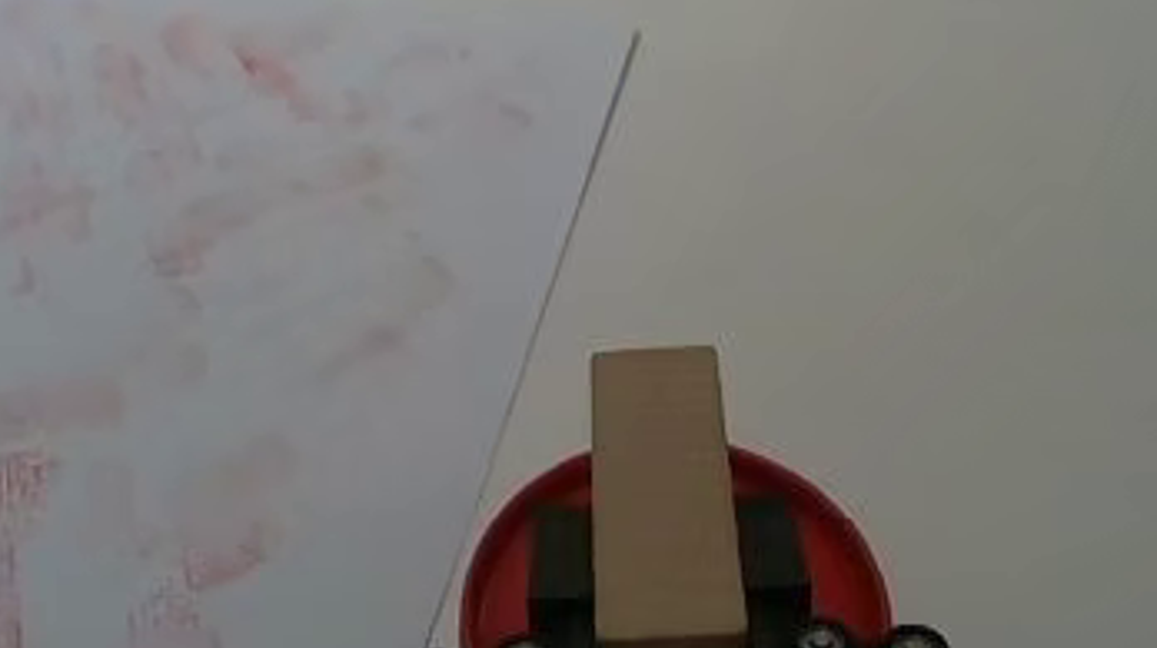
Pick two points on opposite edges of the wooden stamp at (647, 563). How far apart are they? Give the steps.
True size: about 1.8 cm
Endpoints: (594, 566), (740, 559)
Size in pixels = sqrt((740 - 594)^2 + (566 - 559)^2) = 146 px
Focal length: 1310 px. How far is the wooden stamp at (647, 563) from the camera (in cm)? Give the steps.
Depth = focal length * true size / size in pixels = 1310 * 1.8 / 146 = 16.2 cm
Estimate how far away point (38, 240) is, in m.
0.267
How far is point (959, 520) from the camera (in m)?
0.223
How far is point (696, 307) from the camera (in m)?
0.260
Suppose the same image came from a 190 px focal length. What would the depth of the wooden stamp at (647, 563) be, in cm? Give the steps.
Depth = focal length * true size / size in pixels = 190 * 1.8 / 146 = 2.3 cm
